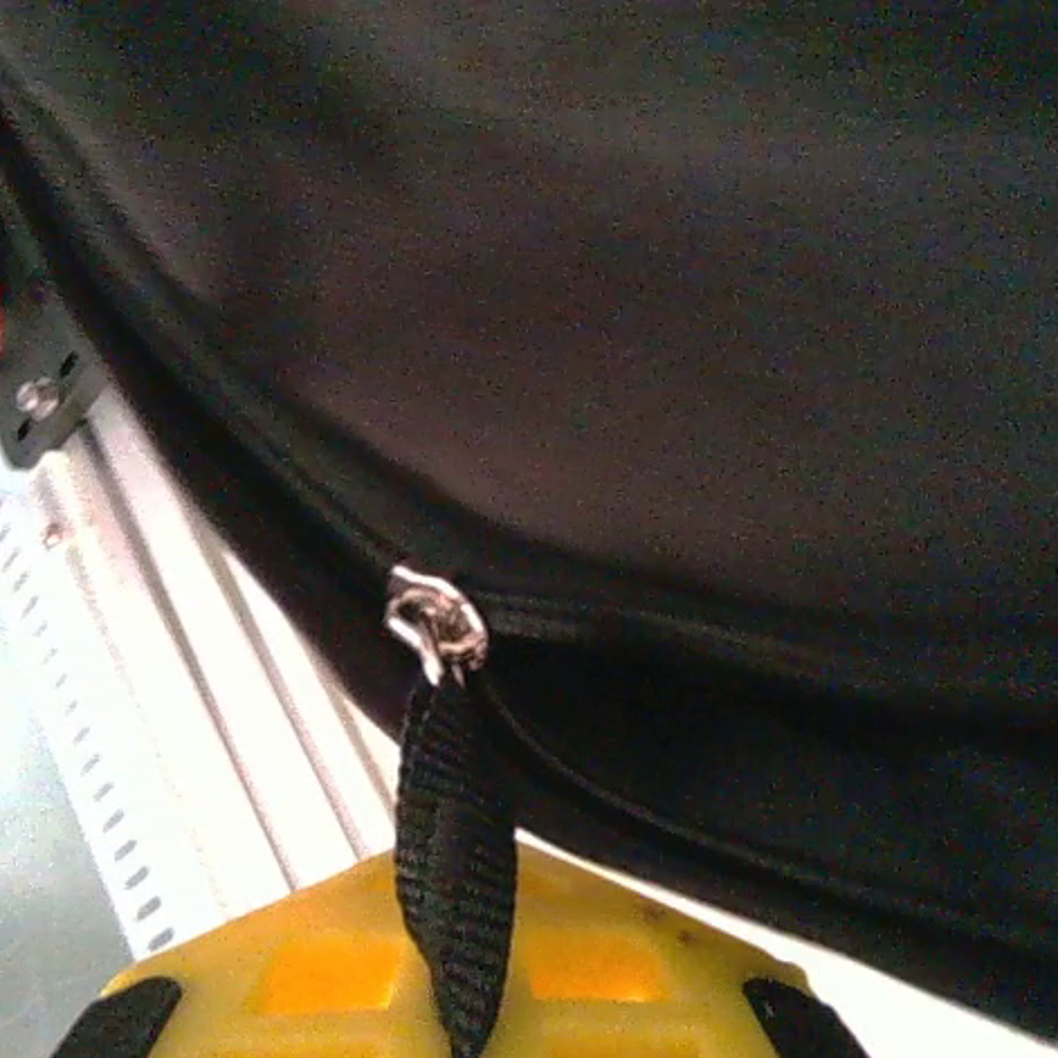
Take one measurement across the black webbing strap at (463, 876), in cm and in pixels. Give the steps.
True size ≈ 1.1 cm
Edge pixels: (398, 876), (515, 876)
Size in pixels = 515 − 398 = 117 px
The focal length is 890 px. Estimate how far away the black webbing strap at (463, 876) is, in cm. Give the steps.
Distance from the camera = focal length × true size ÷ size in pixels = 890 × 1.1 ÷ 117 = 8.4 cm
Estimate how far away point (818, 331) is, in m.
0.184
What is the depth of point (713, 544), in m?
0.194
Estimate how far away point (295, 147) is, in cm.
26.3
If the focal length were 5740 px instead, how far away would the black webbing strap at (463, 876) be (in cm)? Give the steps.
Distance from the camera = focal length × true size ÷ size in pixels = 5740 × 1.1 ÷ 117 = 54.0 cm
